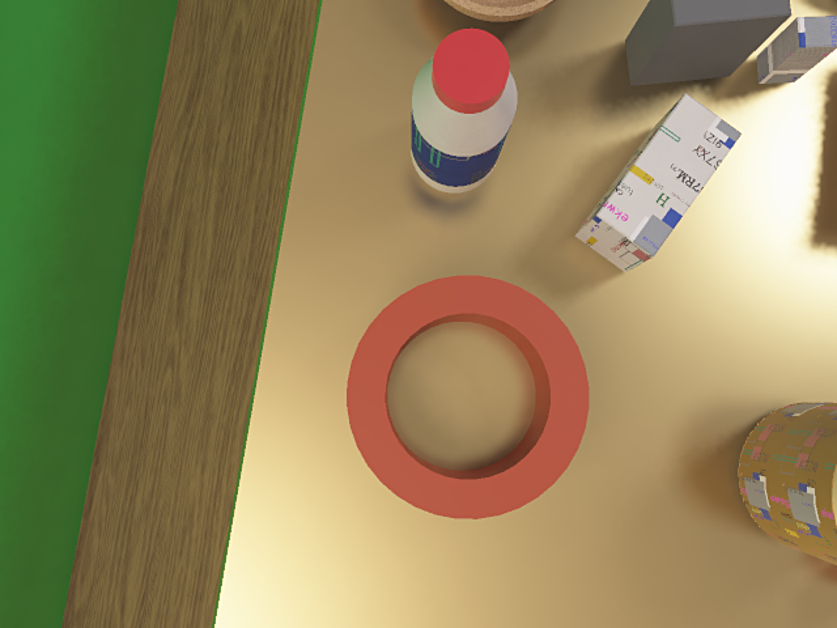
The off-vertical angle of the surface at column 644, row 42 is 0°.
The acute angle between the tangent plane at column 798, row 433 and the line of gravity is 0°.
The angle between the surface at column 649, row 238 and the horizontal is 0°.
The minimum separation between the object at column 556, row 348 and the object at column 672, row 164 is 0.046m.
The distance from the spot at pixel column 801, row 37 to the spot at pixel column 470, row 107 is 0.183m.
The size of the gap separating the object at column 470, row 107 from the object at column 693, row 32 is 0.077m.
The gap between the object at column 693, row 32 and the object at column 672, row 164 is 0.023m.
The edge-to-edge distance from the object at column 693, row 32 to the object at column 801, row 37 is 0.015m.
